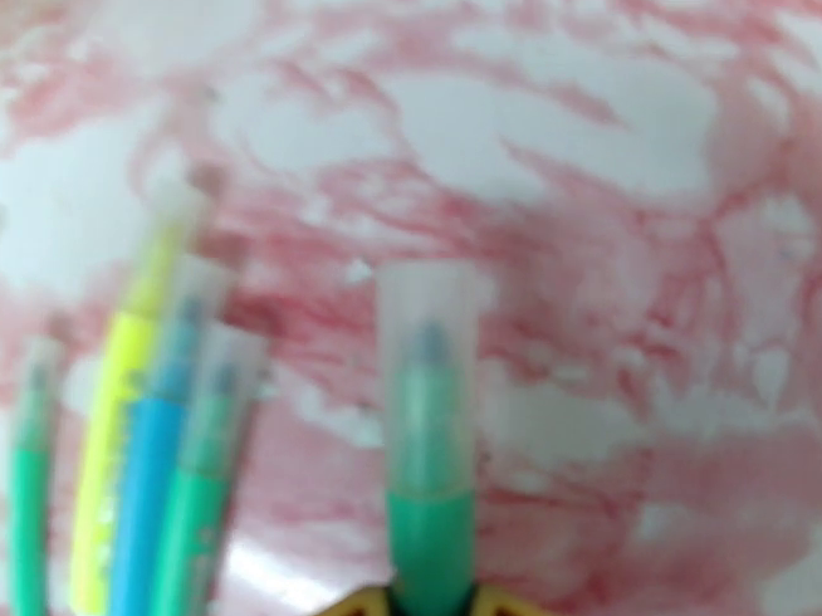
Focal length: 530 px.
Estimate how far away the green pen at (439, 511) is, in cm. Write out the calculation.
True size ≈ 1.3 cm
Edge pixels: (387, 511), (474, 511)
Size in pixels = 474 − 387 = 87 px
Depth = focal length × true size ÷ size in pixels = 530 × 1.3 ÷ 87 = 7.9 cm
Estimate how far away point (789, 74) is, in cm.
10.9
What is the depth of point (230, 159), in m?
0.13
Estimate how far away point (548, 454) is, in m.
0.12
